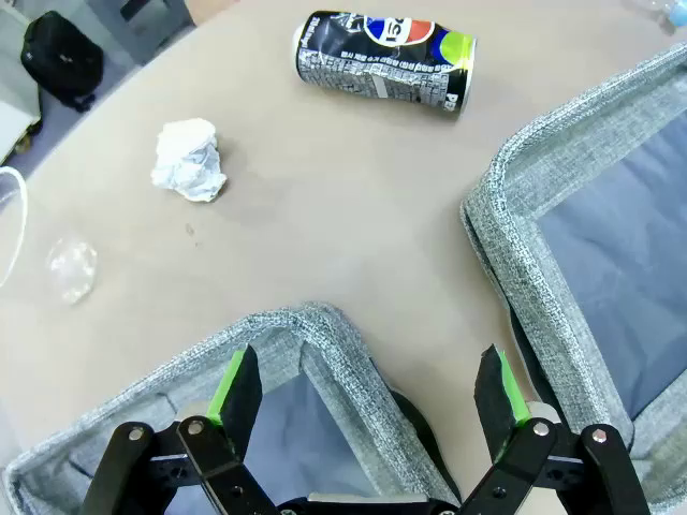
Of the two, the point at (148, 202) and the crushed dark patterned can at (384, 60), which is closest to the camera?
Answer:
crushed dark patterned can at (384, 60)
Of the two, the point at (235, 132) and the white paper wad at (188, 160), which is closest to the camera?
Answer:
white paper wad at (188, 160)
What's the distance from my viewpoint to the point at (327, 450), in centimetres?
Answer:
22.4
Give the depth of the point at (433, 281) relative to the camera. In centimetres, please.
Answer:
23.3
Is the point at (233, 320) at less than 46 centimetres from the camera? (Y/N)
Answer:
Y.
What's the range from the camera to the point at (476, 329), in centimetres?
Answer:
22.6
